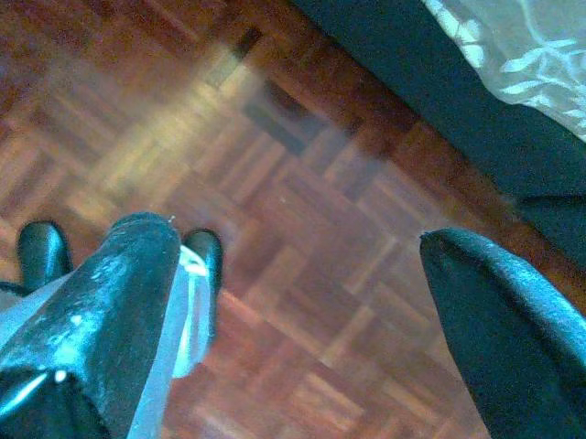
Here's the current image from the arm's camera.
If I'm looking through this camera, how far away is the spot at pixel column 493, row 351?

About 71 mm

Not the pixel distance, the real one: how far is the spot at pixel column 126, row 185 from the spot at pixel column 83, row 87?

About 173 mm

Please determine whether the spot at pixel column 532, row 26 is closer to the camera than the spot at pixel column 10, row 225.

Yes

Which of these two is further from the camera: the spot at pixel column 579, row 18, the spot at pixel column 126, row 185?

The spot at pixel column 126, row 185

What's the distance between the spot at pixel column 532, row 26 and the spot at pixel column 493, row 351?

About 397 mm

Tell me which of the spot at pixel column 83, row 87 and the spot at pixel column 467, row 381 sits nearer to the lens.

The spot at pixel column 467, row 381

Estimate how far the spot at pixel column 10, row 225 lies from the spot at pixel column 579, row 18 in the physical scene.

About 801 mm

